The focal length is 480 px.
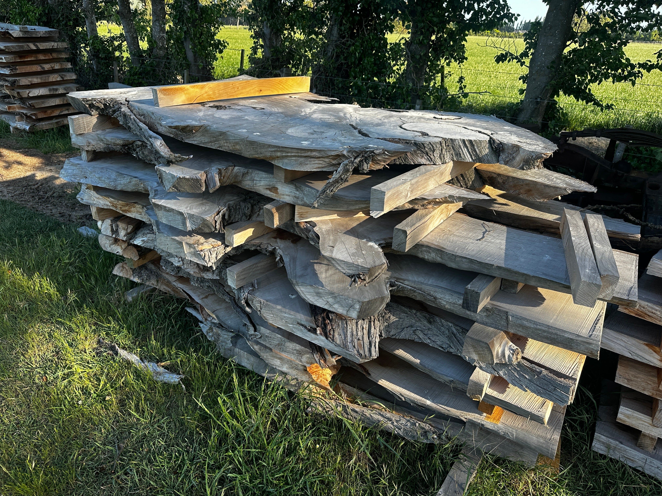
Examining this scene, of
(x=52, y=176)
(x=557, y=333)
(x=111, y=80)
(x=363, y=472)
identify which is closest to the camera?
(x=557, y=333)

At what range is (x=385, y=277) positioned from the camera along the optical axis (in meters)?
2.48

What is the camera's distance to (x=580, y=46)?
231 inches

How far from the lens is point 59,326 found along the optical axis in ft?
11.7

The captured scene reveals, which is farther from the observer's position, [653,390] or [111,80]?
[111,80]

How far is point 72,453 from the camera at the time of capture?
2.65 metres

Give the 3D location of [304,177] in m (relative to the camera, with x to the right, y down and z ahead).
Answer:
(-0.15, -0.39, 2.67)

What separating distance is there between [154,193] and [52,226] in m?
2.90

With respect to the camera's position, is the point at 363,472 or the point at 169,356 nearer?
the point at 363,472

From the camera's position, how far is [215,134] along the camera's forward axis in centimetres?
269

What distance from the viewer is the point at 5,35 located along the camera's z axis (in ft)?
26.2

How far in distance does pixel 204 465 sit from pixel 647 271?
2579mm

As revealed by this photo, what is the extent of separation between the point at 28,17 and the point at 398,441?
11074 mm

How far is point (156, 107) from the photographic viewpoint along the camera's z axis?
3.19m

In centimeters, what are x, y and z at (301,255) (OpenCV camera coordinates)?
(-17, 4, 270)

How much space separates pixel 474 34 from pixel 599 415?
565cm

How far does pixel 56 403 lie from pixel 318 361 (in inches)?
65.2

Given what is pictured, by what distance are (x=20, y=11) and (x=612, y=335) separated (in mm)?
11790

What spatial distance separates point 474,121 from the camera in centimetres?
309

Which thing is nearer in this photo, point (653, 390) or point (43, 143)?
point (653, 390)

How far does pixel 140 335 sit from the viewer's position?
3.52 m

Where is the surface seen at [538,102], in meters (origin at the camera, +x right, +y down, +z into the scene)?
(2.57, -1.80, 5.95)

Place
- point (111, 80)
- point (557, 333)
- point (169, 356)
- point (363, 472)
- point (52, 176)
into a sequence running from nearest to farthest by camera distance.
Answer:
point (557, 333), point (363, 472), point (169, 356), point (52, 176), point (111, 80)
